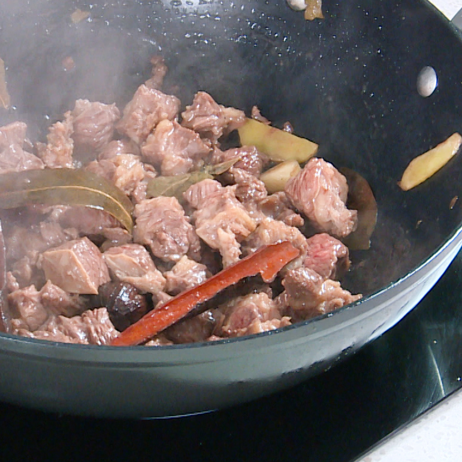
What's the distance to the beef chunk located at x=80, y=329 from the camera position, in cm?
It's roughly 59.3 cm from the lens.
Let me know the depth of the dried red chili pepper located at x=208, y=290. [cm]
It's 59.1 cm away.
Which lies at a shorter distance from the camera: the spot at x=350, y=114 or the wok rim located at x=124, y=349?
The nearer one is the wok rim located at x=124, y=349.
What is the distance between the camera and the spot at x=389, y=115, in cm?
It's 69.0 cm away.
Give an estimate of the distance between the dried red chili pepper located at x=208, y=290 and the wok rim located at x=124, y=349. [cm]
I get 10.3 cm.
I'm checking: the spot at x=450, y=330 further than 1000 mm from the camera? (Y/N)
N
